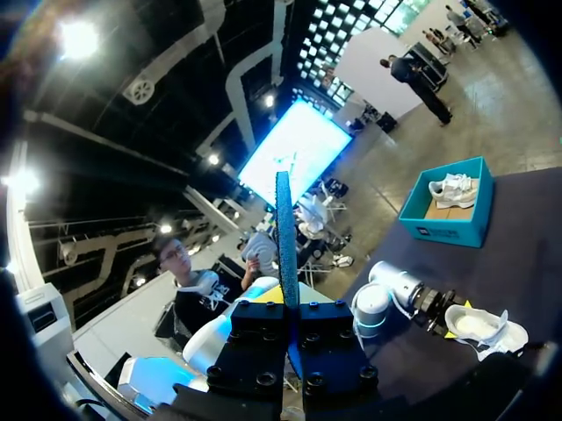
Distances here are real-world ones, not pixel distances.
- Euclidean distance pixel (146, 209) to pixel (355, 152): 7.15 metres
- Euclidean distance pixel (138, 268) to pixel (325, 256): 5.34 metres
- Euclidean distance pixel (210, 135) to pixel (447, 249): 6.13 metres
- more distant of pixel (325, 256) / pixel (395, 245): Pixel (325, 256)
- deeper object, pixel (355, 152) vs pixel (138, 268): Pixel (355, 152)
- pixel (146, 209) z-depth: 4.37 metres
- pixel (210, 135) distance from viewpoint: 5.02 metres
